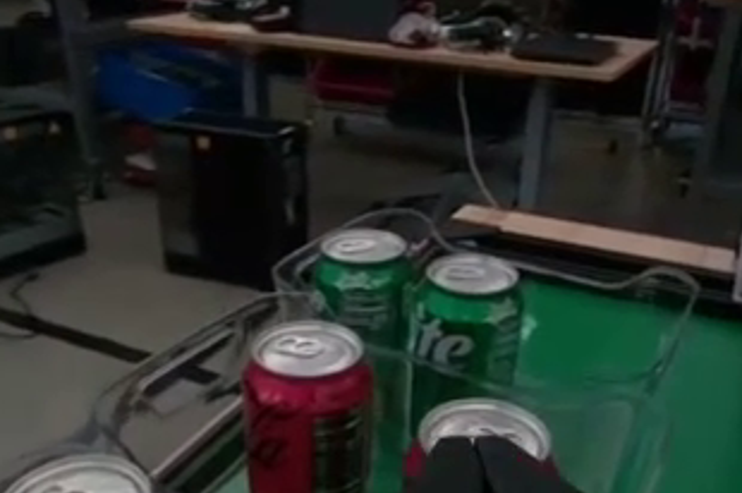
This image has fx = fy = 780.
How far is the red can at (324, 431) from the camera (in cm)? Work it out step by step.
True size: about 6.1 cm
Edges: (247, 431), (369, 431)
Apparent size = 369 - 247 = 122 px
Distance from the camera = focal length * true size / apparent size = 780 * 6.1 / 122 = 39.0 cm
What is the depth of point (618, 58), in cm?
237.2
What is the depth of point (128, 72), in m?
3.279
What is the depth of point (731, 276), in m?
0.757
